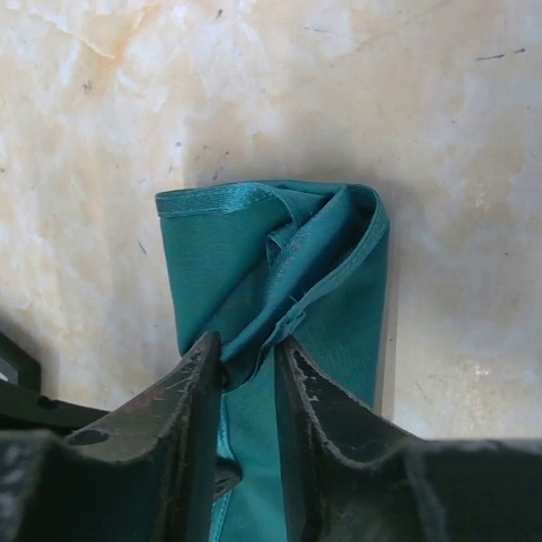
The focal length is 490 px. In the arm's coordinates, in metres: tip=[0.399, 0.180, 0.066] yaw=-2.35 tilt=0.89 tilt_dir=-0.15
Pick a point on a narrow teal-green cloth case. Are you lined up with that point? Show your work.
Narrow teal-green cloth case: pixel (276, 243)
Where the gripper would land, going straight down: (259, 336)
Offset right in the image ≈ -0.009 m, after correcting for the viewing angle (in raw pixels, the point is right of the landing spot)
Offset up in the image ≈ 0.026 m
Image right, in the arm's axes = (cos(yaw), sin(yaw)) = (cos(-2.35), sin(-2.35)) = (-0.703, -0.711)
Image up, in the arm's axes = (-sin(yaw), cos(yaw)) = (0.711, -0.703)
Move = offset right × image right + offset up × image up = -0.009 × (-0.703, -0.711) + 0.026 × (0.711, -0.703) = (0.025, -0.012) m
Goal = tip + move = (0.399, 0.180) + (0.025, -0.012) = (0.424, 0.168) m
Length of the move = √(0.025² + (-0.012)²) = 0.028 m
Lined up (within 0.02 m)? 0.028 ≥ 0.02, so no
